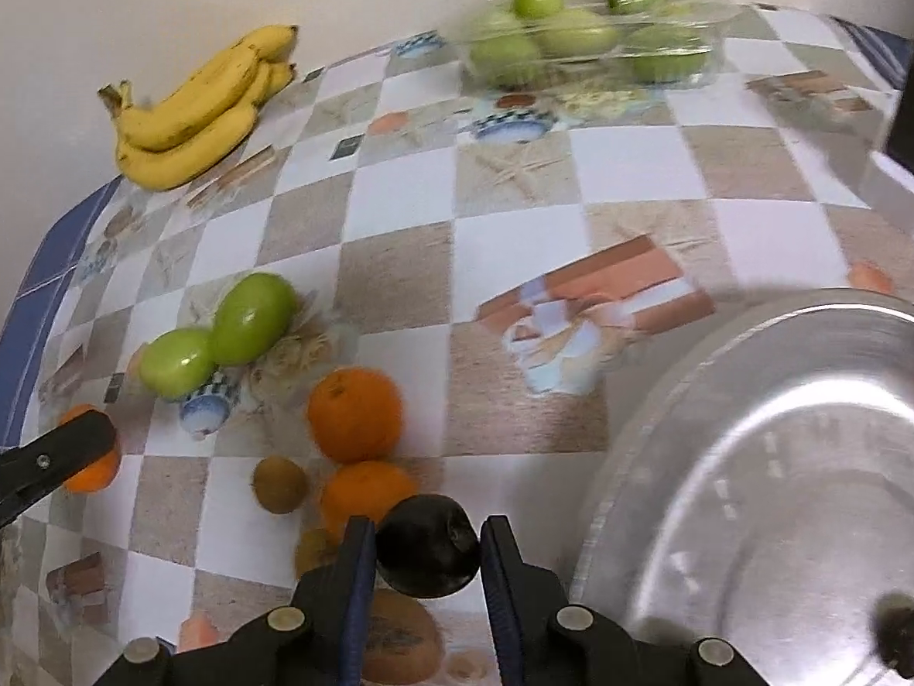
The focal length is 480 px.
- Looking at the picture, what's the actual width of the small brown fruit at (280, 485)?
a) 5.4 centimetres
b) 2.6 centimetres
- b
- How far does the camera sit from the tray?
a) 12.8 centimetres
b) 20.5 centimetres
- a
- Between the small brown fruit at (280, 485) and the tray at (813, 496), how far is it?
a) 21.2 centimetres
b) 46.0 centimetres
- a
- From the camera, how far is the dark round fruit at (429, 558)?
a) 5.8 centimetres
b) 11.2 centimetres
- b
